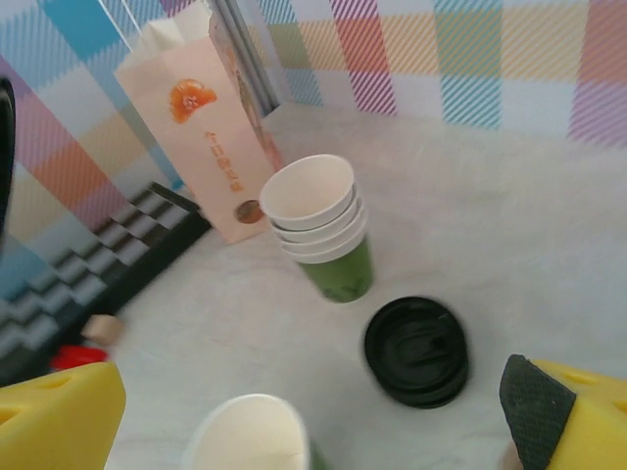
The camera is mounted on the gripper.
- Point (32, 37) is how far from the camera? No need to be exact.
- 56 cm.
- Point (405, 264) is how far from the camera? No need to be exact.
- 45 cm.
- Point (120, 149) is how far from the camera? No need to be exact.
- 70 cm.
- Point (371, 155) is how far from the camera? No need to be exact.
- 61 cm.
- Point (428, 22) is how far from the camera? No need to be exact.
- 52 cm.
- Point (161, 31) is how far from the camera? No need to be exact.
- 52 cm.
